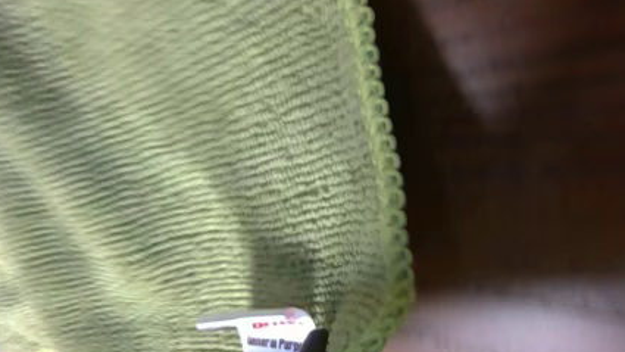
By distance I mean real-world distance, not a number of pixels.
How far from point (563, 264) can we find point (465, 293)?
1.9cm

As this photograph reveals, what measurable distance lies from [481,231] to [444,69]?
0.029m

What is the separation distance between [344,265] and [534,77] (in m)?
0.051

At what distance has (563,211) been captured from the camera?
7.4 centimetres

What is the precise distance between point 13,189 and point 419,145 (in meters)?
0.144

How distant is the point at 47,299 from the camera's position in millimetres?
181

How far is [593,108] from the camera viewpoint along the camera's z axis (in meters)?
0.066

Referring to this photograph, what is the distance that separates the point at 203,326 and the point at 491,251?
9.0 centimetres

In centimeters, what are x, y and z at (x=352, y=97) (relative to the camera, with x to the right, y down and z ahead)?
(0.7, -1.4, 8.3)

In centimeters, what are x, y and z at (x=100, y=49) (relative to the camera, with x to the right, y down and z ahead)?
(-5.0, -3.0, 11.5)

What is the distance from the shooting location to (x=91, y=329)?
0.571ft

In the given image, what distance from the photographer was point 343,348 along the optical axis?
0.081 meters

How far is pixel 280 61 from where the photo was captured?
0.294ft

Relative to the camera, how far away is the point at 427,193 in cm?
8.5

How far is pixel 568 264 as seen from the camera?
0.252 feet

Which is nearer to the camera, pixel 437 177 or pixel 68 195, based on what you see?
pixel 437 177

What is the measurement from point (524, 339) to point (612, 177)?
3.6 centimetres

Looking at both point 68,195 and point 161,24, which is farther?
point 68,195

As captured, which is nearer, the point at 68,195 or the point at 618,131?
the point at 618,131

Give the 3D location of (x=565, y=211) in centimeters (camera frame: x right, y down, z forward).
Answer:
(4.0, 0.6, 7.4)

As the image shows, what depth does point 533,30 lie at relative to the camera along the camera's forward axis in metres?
0.066

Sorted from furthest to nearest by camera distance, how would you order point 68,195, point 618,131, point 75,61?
point 68,195
point 75,61
point 618,131

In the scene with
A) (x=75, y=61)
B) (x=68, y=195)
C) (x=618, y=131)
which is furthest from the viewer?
(x=68, y=195)
